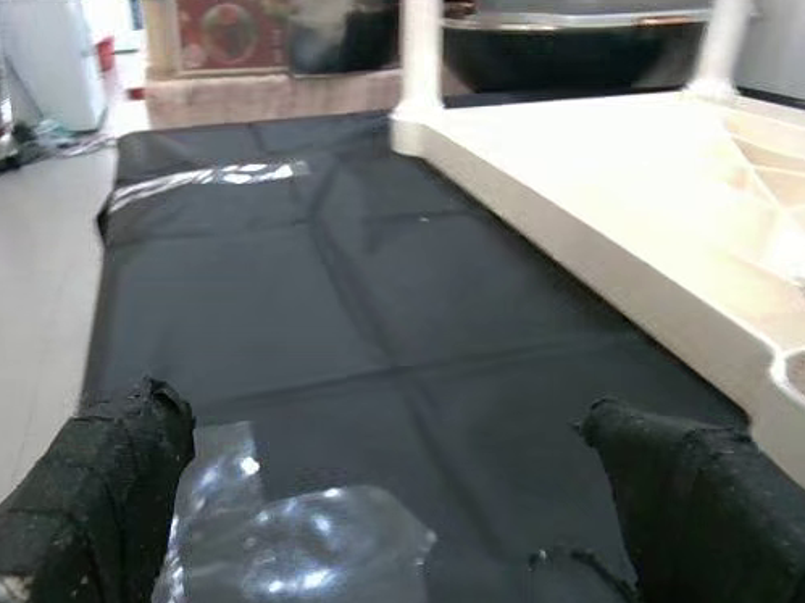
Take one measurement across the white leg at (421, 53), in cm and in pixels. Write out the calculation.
True span ≈ 3.7 cm
Edge pixels: (402, 52), (440, 54)
Span in pixels = √((440 - 402)² + (54 - 52)²) = 38 px
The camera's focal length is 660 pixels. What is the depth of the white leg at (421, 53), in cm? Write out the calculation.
Depth = focal length · true span / span in pixels = 660 · 3.7 / 38 = 64.3 cm
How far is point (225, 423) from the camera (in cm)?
28.5
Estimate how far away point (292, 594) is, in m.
0.208
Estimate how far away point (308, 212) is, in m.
0.503
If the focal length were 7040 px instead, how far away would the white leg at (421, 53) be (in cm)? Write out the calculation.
Depth = focal length · true span / span in pixels = 7040 · 3.7 / 38 = 685.5 cm
